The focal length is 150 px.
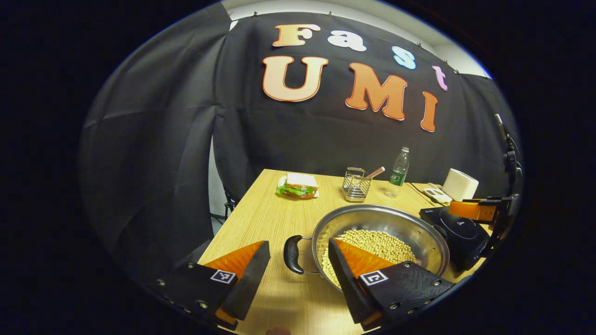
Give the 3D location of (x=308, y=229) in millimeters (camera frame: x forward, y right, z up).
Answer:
(312, 25, -150)

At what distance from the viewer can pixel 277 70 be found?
1.864 ft

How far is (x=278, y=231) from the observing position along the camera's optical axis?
0.958ft

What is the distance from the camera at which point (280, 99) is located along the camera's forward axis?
63.3cm

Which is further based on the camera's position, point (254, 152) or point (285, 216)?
point (254, 152)

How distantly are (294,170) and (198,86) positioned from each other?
2.261 ft

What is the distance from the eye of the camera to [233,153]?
73.0 cm

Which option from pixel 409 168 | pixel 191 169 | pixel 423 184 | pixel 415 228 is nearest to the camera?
pixel 415 228

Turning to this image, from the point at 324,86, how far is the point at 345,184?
518 millimetres

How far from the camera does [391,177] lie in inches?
19.93

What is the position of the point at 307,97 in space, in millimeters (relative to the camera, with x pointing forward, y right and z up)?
(621, 43, 395)

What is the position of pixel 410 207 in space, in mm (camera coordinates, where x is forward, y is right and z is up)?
(419, 416, -153)

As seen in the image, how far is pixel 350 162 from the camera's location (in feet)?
2.41

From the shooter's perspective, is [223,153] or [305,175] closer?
[305,175]

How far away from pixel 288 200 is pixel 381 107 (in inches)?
26.48

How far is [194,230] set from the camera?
1.858 feet

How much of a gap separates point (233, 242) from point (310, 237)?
6.23 inches

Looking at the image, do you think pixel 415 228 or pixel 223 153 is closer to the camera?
pixel 415 228

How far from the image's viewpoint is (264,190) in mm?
466

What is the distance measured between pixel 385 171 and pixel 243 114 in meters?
0.85

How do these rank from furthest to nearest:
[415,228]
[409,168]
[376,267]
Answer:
[409,168] → [415,228] → [376,267]

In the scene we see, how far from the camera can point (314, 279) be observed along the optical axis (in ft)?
0.58

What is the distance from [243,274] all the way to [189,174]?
0.62m
